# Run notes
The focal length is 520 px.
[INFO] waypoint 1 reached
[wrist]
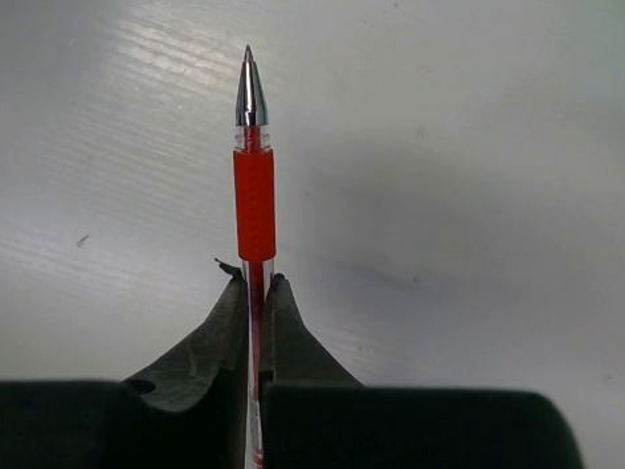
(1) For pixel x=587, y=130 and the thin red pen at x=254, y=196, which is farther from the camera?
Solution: pixel x=587, y=130
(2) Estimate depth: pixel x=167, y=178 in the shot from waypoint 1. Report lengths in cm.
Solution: 21.5 cm
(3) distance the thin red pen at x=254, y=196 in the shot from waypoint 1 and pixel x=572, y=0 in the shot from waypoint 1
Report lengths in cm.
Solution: 16.3 cm
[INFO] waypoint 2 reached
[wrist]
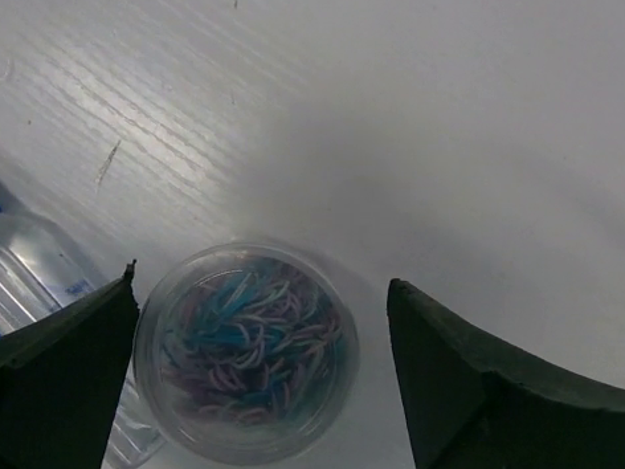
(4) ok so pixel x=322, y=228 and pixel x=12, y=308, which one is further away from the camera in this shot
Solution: pixel x=322, y=228
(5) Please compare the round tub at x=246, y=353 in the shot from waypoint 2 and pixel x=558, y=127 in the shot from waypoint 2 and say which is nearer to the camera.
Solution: the round tub at x=246, y=353 in the shot from waypoint 2
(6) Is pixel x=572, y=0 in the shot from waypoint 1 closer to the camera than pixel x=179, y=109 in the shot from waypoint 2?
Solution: no
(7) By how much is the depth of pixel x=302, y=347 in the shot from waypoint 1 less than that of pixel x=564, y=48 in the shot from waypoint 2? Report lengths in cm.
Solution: 8.9 cm
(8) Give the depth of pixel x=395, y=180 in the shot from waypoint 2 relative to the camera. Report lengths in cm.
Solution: 18.2 cm
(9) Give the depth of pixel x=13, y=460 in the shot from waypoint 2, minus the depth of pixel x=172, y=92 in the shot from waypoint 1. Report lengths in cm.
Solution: -12.8 cm
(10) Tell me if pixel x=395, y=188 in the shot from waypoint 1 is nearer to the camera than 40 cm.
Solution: yes
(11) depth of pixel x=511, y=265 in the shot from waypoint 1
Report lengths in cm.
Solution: 22.9 cm
